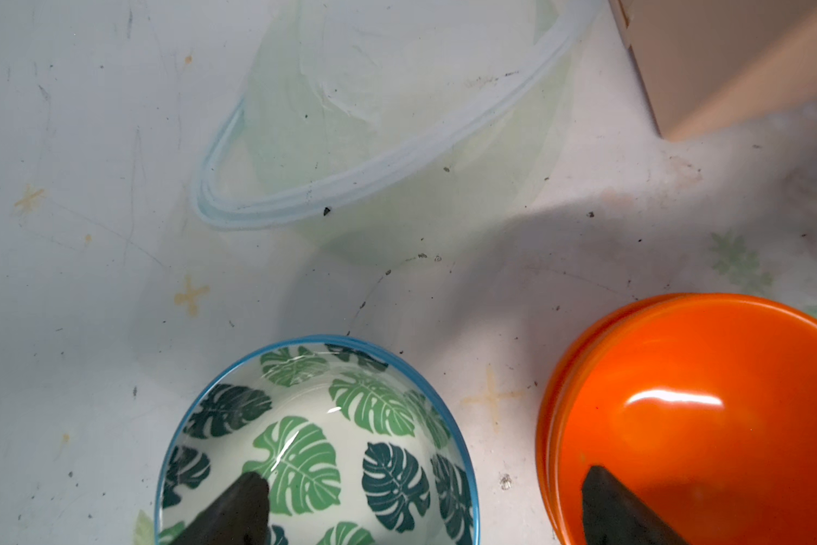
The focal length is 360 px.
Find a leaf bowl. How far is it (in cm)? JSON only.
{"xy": [320, 414], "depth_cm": 17.8}
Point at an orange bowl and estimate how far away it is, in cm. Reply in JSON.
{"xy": [736, 412], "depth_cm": 15.1}
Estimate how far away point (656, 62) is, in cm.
17.6
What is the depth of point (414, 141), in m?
0.21
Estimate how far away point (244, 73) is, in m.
0.23
